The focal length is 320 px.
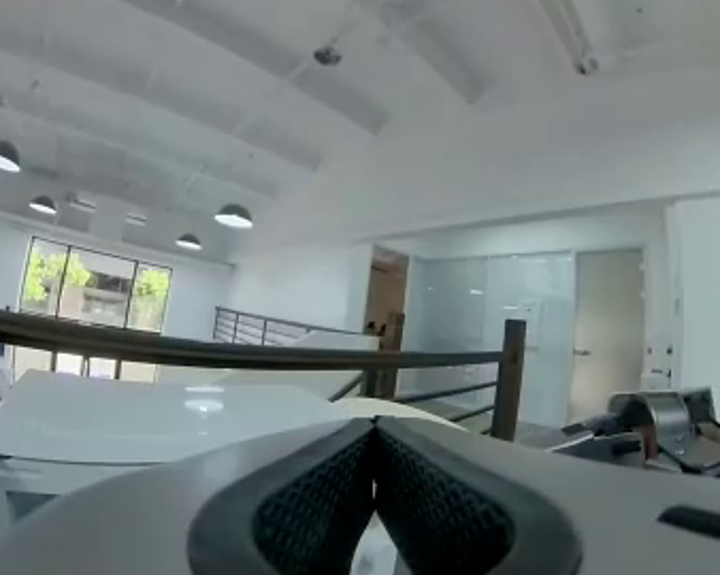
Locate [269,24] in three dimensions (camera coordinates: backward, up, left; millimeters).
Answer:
(-2519, 2567, 927)

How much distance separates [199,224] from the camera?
621.3cm

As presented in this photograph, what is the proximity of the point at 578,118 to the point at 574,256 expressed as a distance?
219.0cm

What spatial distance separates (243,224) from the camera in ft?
14.130

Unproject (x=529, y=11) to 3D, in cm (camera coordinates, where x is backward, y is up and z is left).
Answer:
(-183.0, 218.1, -134.7)

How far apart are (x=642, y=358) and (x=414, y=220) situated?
3244 mm

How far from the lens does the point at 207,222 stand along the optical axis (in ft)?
20.634

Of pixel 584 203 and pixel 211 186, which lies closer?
pixel 584 203

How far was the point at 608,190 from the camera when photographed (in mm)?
2005

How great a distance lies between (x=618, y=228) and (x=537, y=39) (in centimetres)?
252.7

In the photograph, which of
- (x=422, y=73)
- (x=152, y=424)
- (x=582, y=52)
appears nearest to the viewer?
(x=152, y=424)

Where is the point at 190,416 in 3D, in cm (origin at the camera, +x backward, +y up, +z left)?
(-38.6, -17.1, 22.0)

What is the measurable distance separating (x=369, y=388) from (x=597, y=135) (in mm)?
2629

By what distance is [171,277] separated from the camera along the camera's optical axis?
19.267 ft

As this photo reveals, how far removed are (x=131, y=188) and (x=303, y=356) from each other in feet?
20.538

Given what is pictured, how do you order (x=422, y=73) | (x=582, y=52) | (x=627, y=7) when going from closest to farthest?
(x=627, y=7)
(x=582, y=52)
(x=422, y=73)

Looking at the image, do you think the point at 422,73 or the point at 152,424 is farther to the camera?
the point at 422,73

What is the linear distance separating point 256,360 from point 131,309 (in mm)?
6047

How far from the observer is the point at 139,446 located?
0.895ft

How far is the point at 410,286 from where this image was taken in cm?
546.4

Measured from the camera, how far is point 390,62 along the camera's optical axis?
286.1 centimetres

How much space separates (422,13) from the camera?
2058mm

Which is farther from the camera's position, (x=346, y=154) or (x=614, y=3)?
(x=346, y=154)
